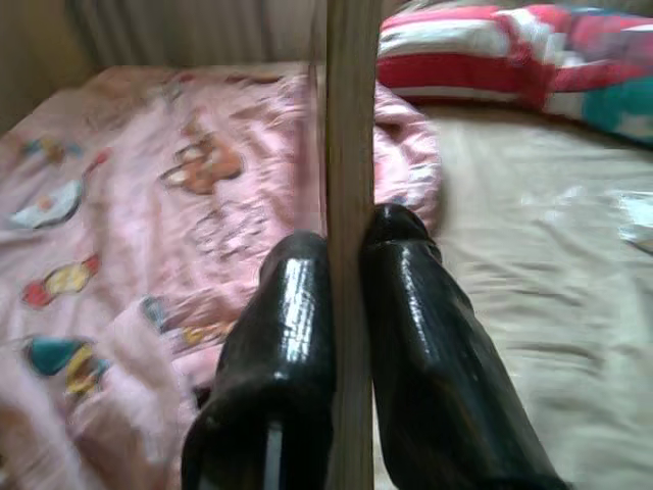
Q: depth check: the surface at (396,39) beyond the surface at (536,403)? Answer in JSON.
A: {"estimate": true}
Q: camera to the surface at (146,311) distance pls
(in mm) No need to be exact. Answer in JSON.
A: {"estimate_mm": 390}
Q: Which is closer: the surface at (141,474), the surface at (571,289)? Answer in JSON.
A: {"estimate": "surface at (141,474)"}
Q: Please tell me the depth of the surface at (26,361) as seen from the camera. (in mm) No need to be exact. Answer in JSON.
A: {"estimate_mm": 316}
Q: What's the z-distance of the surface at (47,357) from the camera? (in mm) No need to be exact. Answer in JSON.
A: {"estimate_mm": 327}
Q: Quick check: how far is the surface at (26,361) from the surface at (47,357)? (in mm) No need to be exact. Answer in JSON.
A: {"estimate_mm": 14}
